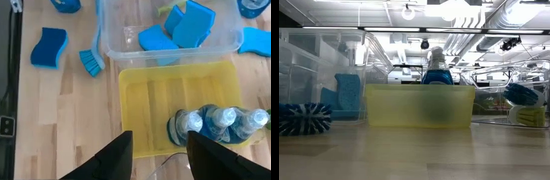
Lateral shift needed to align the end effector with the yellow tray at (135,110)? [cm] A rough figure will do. 3cm left
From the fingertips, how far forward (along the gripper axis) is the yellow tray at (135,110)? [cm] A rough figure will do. 33cm
